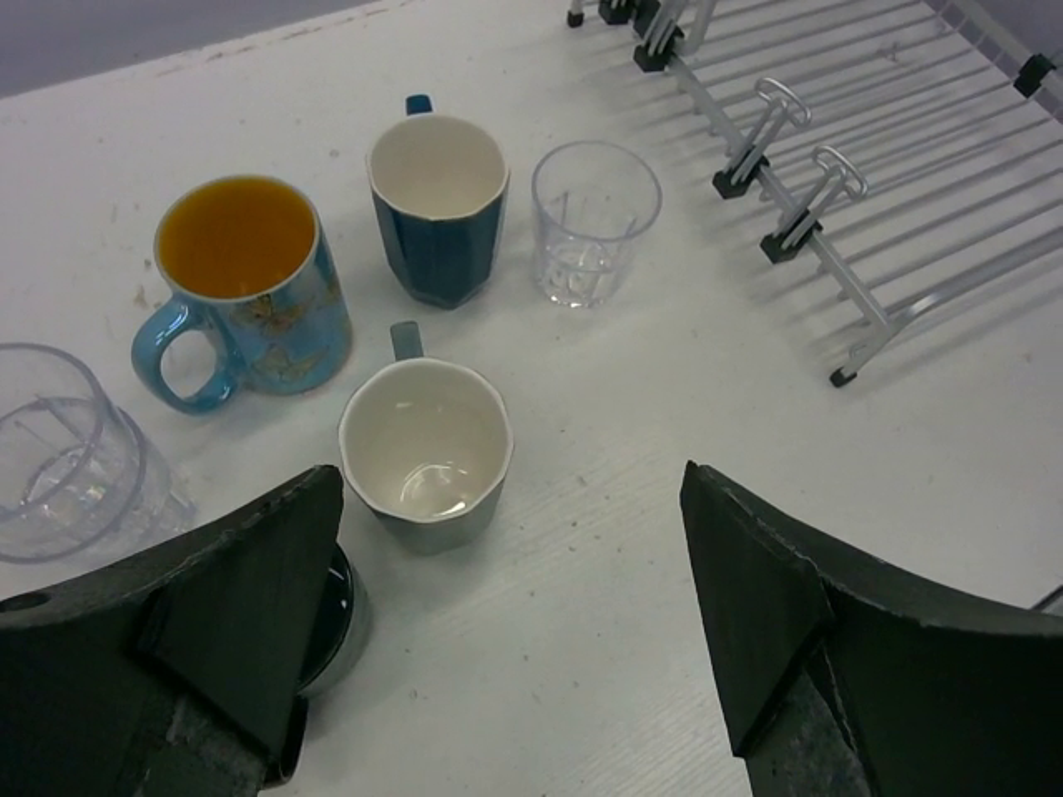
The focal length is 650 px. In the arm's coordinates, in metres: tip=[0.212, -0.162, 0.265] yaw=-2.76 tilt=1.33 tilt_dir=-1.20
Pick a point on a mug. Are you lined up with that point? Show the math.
Mug: at (241, 248)
Spot straight below the gripper: (488, 650)
Gap right in the image ≈ -0.153 m
Gap up in the image ≈ 0.207 m
Image right, in the arm's axes = (cos(yaw), sin(yaw)) = (cos(-2.76), sin(-2.76)) = (-0.928, -0.372)
Image up, in the arm's axes = (-sin(yaw), cos(yaw)) = (0.372, -0.928)
Move = gap right * image right + gap up * image up = -0.153 * (-0.928, -0.372) + 0.207 * (0.372, -0.928) = (0.219, -0.135) m
Goal = tip + move = (0.212, -0.162) + (0.219, -0.135) = (0.431, -0.297) m
Distance to move = sqrt(0.219^2 + (-0.135)^2) = 0.257 m
Lined up (within 0.02 m)? 0.257 >= 0.02, so no
